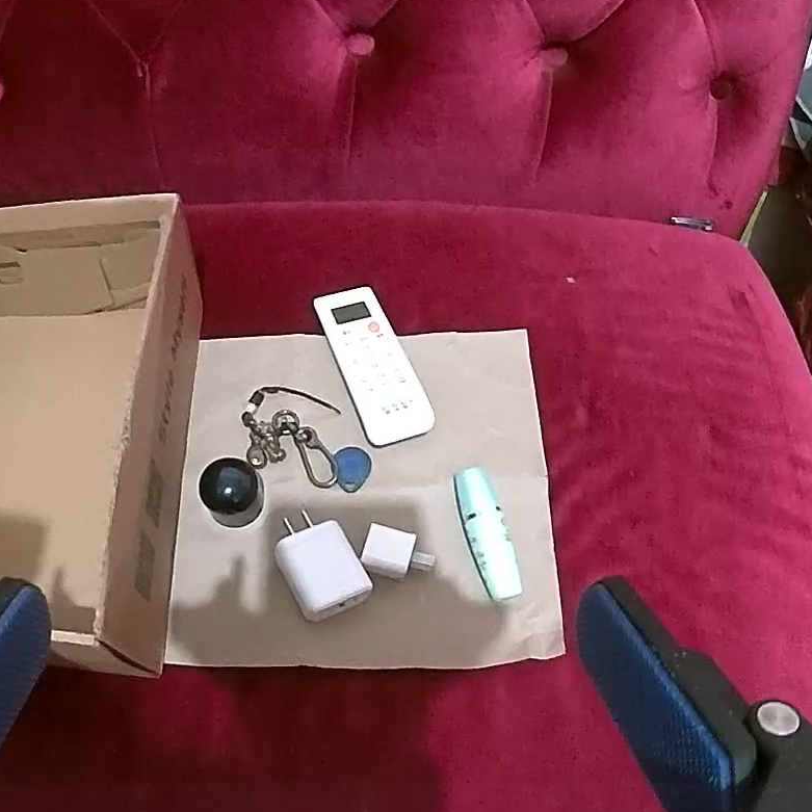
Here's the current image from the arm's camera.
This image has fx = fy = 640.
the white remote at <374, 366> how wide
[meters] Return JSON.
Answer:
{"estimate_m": 0.049}
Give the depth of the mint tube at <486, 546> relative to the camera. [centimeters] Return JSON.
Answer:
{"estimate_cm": 38.2}
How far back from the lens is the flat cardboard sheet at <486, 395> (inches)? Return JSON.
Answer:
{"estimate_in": 17.7}
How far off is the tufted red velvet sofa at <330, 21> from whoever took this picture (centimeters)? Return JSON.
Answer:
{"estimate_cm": 48.0}
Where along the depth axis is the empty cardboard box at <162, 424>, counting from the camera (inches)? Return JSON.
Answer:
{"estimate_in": 15.0}
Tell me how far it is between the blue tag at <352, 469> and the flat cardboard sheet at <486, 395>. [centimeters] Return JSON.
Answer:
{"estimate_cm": 11.2}
